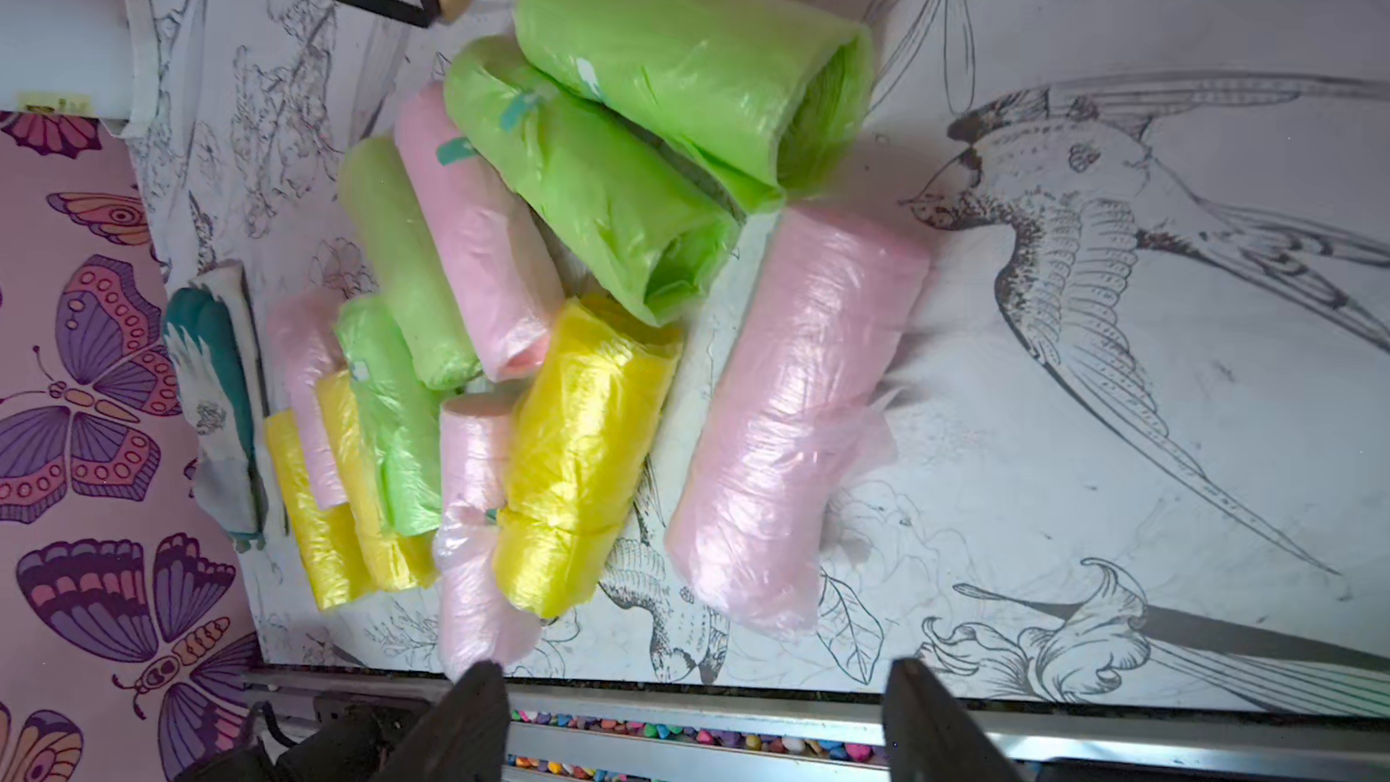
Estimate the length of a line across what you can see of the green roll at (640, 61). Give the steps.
True size ≈ 14.0 cm
Endpoints: (516, 20), (854, 134)
Size in pixels = sqrt((854 - 516)^2 + (134 - 20)^2) = 357 px
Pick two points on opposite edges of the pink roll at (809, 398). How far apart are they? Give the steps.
True size ≈ 14.1 cm
Endpoints: (729, 615), (874, 223)
Size in pixels = sqrt((874 - 729)^2 + (615 - 223)^2) = 418 px
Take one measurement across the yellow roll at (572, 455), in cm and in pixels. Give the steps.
True size ≈ 6.0 cm
Endpoints: (515, 437), (639, 477)
Size in pixels = sqrt((639 - 515)^2 + (477 - 437)^2) = 130 px
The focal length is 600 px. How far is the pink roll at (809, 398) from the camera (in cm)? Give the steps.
Depth = focal length * true size / size in pixels = 600 * 14.1 / 418 = 20.2 cm
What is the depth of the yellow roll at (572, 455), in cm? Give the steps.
Depth = focal length * true size / size in pixels = 600 * 6.0 / 130 = 27.7 cm
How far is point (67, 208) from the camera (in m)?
0.68
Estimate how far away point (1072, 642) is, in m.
0.20
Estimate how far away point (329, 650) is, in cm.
55.0
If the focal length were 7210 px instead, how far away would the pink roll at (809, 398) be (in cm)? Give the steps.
Depth = focal length * true size / size in pixels = 7210 * 14.1 / 418 = 243.2 cm
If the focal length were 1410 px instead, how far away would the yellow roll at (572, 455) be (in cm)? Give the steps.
Depth = focal length * true size / size in pixels = 1410 * 6.0 / 130 = 65.1 cm
